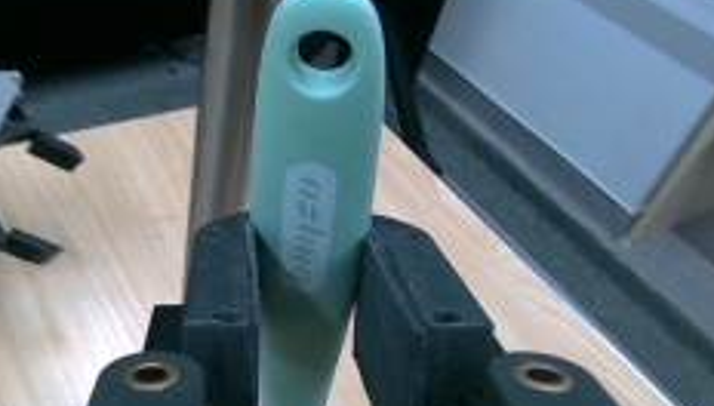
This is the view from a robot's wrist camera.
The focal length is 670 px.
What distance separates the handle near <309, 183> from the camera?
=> Approx. 9.4cm.
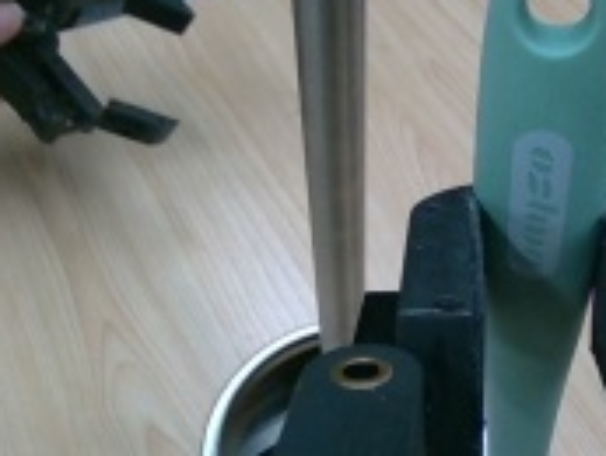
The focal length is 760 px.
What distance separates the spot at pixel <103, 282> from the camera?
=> Approx. 48.2cm.
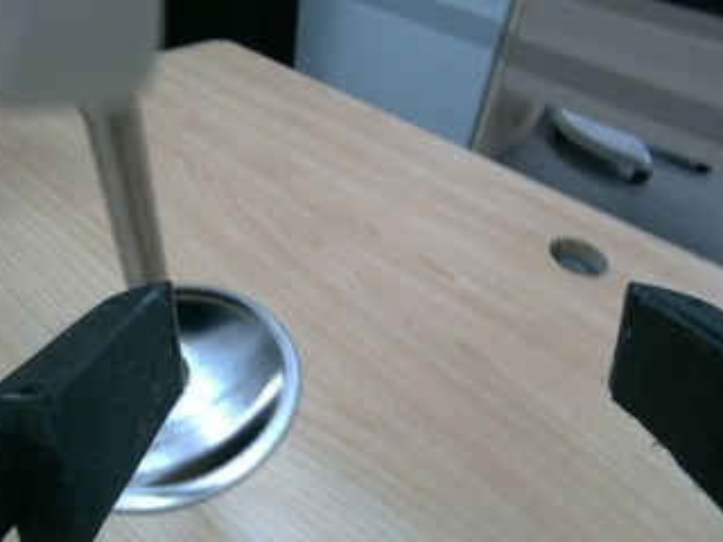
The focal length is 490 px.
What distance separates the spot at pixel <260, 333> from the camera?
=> Approx. 30.6cm.
